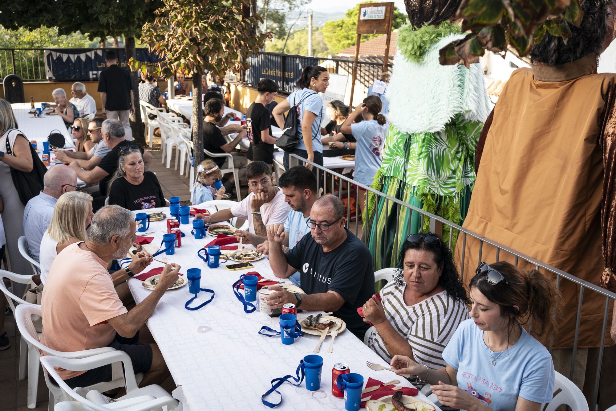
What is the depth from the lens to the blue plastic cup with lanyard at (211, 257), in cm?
366.4
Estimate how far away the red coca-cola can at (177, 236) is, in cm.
409.8
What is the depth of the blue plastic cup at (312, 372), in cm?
227.7
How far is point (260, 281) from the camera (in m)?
3.410
